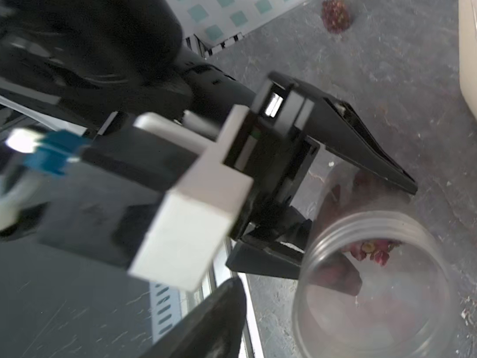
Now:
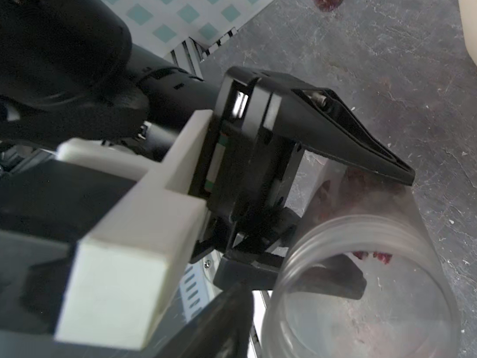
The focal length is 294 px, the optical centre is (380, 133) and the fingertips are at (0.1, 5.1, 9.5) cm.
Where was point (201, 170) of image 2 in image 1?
[231, 158]
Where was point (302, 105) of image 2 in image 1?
[330, 111]
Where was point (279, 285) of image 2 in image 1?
[306, 265]
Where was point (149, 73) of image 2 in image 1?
[191, 67]
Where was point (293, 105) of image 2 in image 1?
[323, 110]
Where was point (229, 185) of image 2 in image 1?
[257, 174]
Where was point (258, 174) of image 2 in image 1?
[277, 169]
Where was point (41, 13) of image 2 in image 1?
[127, 6]
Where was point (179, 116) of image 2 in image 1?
[214, 108]
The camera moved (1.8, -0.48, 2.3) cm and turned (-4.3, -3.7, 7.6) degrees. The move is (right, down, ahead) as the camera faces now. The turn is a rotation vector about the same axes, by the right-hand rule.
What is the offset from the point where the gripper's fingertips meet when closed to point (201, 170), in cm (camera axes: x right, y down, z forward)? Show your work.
Match in image 1: (231, 158)
Lens distortion: small
With the camera's turn undone = (231, 158) rotated by (4.3, 3.7, -7.6) degrees = (258, 153)
Shift in x = 258 - 201 = 57 px
Pixels from centre = 258 - 380 = -122 px
Depth = (focal length × move right - pixels from centre × move ahead) / shift = (294 × 1.8 - (-122) × 2.3) / 57 = (529.2 - (-280.6)) / 57 = 809.8 / 57 = 14.2 cm
Right of the camera = (x - centre x) × depth / focal length = (201 - 380) × 14.2 / 294 = -8.6 cm
Down from the camera = (y - centre y) × depth / focal length = (170 - 133) × 14.2 / 294 = 1.8 cm
From the fingertips = (right, down, depth) - fingertips = (-8.6, 1.8, 14.2) - (0.1, 5.1, 9.5) = (-8.7, -3.3, 4.7) cm
Between the fingers? no
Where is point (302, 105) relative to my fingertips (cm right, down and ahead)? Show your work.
Match in image 1: (330, 111)
Lens distortion: small
With the camera's turn undone = (330, 111) rotated by (4.3, 3.7, -7.6) degrees = (345, 95)
Shift in x = 345 - 302 = 43 px
Pixels from centre = 345 - 380 = -35 px
Depth = (focal length × move right - pixels from centre × move ahead) / shift = (294 × 1.8 - (-35) × 2.3) / 43 = (529.2 - (-80.5)) / 43 = 609.7 / 43 = 14.2 cm
Right of the camera = (x - centre x) × depth / focal length = (302 - 380) × 14.2 / 294 = -3.8 cm
Down from the camera = (y - centre y) × depth / focal length = (105 - 133) × 14.2 / 294 = -1.4 cm
From the fingertips = (right, down, depth) - fingertips = (-3.8, -1.4, 14.2) - (0.1, 5.1, 9.5) = (-3.9, -6.5, 4.7) cm
Between the fingers? no
